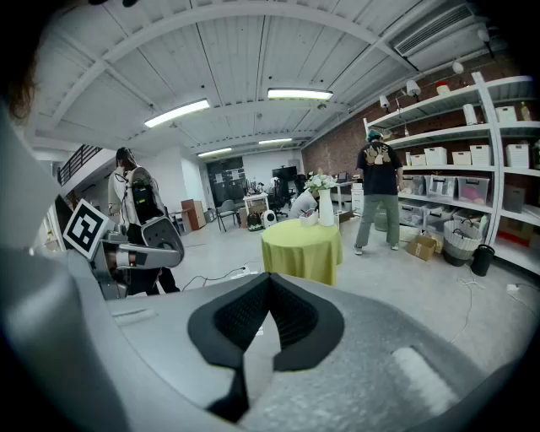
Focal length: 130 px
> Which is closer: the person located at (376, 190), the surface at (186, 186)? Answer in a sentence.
Comparing how far the person located at (376, 190) and the surface at (186, 186) are from the camera, the nearer is the person located at (376, 190).
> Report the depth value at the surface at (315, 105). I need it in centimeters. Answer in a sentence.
The surface at (315, 105) appears at a camera distance of 237.9 cm.
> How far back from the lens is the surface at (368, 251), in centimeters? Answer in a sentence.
The z-distance from the camera to the surface at (368, 251) is 135.5 cm.
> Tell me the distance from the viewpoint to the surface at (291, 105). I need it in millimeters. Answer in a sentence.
From the viewpoint of this photo, the surface at (291, 105) is 2342 mm away.
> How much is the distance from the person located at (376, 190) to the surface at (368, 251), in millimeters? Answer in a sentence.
The straight-line distance between the person located at (376, 190) and the surface at (368, 251) is 785 mm.
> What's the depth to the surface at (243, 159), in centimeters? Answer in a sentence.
The distance between the lens and the surface at (243, 159) is 474.3 cm.
